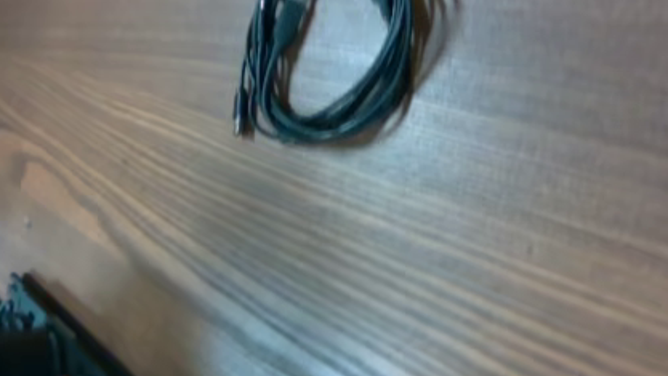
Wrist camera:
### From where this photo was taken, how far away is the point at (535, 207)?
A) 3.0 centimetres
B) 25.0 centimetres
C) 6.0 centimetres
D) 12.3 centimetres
B

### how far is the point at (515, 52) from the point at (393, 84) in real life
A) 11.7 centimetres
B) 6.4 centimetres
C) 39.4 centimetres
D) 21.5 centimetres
B

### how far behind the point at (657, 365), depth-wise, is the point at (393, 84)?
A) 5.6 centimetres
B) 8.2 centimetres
B

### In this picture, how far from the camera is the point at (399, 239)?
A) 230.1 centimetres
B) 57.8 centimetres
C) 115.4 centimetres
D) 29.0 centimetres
D

